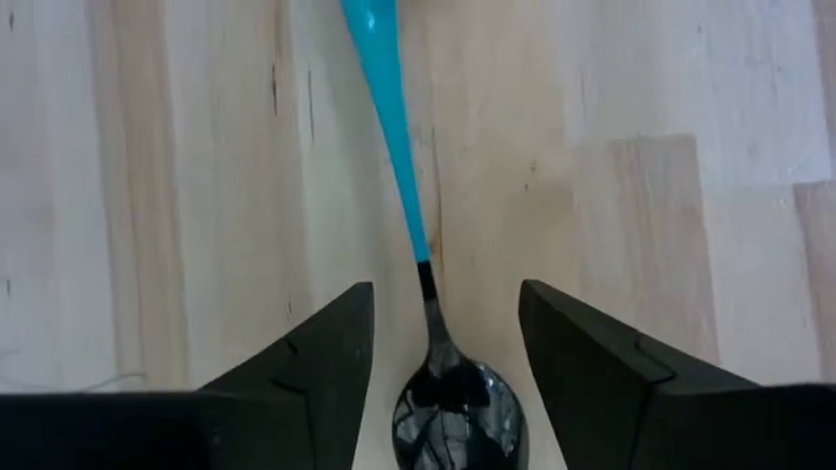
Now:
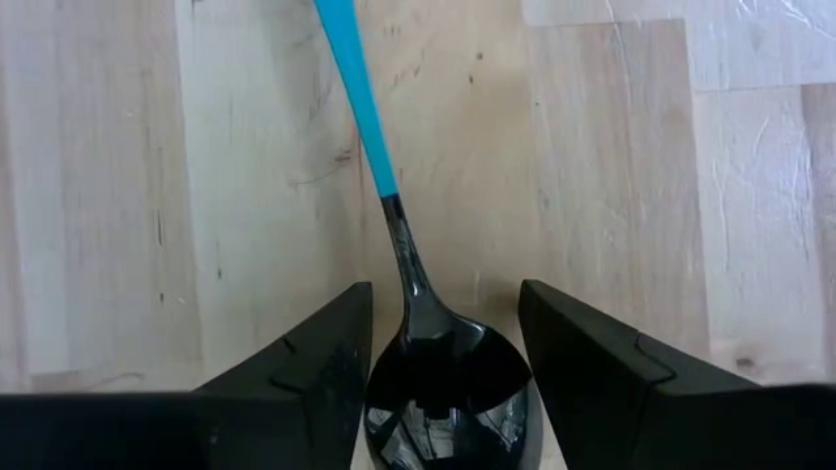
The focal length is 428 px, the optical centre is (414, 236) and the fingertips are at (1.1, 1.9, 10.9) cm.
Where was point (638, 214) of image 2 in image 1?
[660, 291]
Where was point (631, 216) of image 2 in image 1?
[655, 292]
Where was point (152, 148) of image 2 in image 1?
[283, 240]
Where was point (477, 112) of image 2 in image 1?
[530, 213]
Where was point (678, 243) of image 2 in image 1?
[694, 311]
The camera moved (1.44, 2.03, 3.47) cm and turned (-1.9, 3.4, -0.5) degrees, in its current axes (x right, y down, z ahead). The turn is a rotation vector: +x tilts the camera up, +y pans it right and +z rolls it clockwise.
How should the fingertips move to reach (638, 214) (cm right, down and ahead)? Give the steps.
In image 1: (660, 291)
Lens distortion: small
Corrected for the turn = (660, 291) rotated by (1.9, -3.4, 0.5) degrees = (626, 277)
Shift in y = 277 - 214 = 63 px
Pixels from centre = 277 - 236 = 41 px
Depth = (focal length * move down - pixels from centre * move ahead) / shift = (428 * 2.03 - 41 * 3.47) / 63 = (868.84 - 142.27) / 63 = 726.57 / 63 = 11.5 cm
Right of the camera = (x - centre x) * depth / focal length = (638 - 414) * 11.5 / 428 = 6.0 cm
Down from the camera = (y - centre y) * depth / focal length = (214 - 236) * 11.5 / 428 = -0.6 cm
From the fingertips = (right, down, depth) - fingertips = (6.0, -0.6, 11.5) - (1.1, 1.9, 10.9) = (4.9, -2.5, 0.6) cm
Would the fingertips close on that exact spot? no
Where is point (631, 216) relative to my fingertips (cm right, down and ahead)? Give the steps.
In image 1: (655, 292)
Lens distortion: small
Corrected for the turn = (655, 292) rotated by (1.9, -3.4, 0.5) degrees = (621, 278)
Shift in y = 278 - 216 = 62 px
Pixels from centre = 278 - 236 = 42 px
Depth = (focal length * move down - pixels from centre * move ahead) / shift = (428 * 2.03 - 42 * 3.47) / 62 = (868.84 - 145.74) / 62 = 723.1 / 62 = 11.7 cm
Right of the camera = (x - centre x) * depth / focal length = (631 - 414) * 11.7 / 428 = 5.9 cm
Down from the camera = (y - centre y) * depth / focal length = (216 - 236) * 11.7 / 428 = -0.5 cm
From the fingertips = (right, down, depth) - fingertips = (5.9, -0.5, 11.7) - (1.1, 1.9, 10.9) = (4.8, -2.4, 0.8) cm
Would the fingertips close on that exact spot? no
